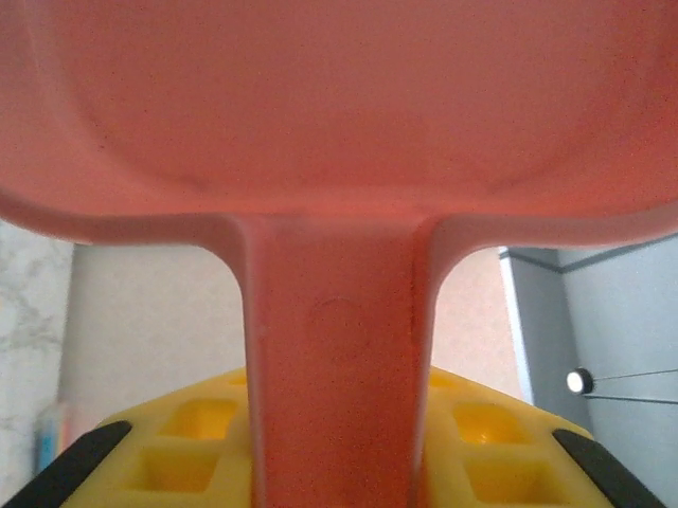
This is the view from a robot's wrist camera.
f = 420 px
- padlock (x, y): padlock not visible
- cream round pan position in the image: not in the image
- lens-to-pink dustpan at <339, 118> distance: 87 millimetres
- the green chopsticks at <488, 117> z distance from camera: can't see any green chopsticks
